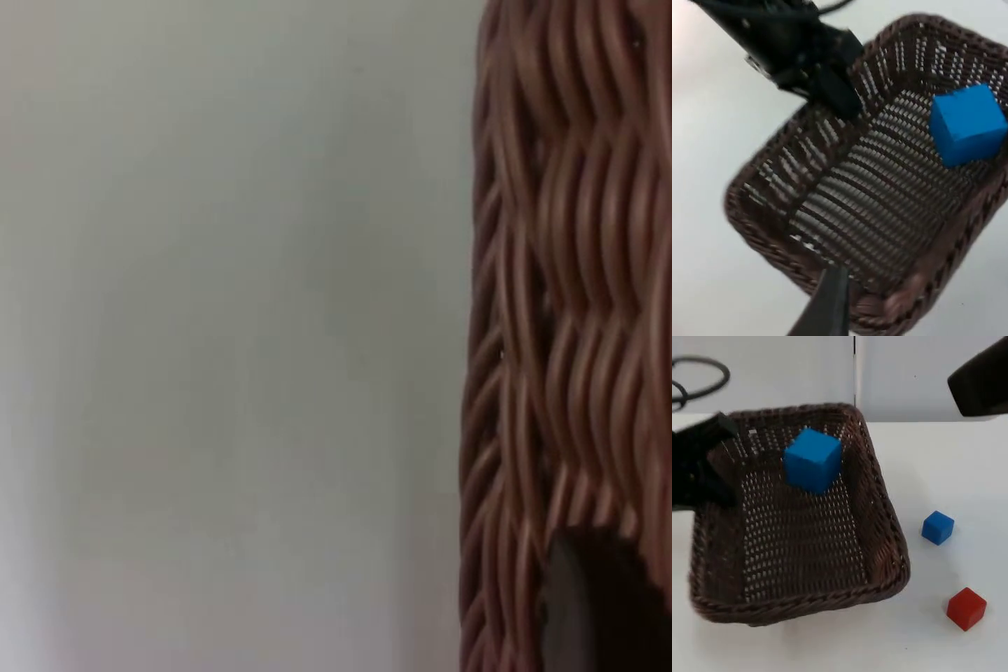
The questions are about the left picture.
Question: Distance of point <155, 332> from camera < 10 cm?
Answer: No.

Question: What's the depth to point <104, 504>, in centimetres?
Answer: 19.4 cm.

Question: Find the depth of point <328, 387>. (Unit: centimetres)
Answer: 22.7 cm.

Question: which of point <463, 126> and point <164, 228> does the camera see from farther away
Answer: Point <463, 126>.

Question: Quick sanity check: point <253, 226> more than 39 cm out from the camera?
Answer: No.

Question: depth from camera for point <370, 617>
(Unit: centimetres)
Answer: 23.3 cm.

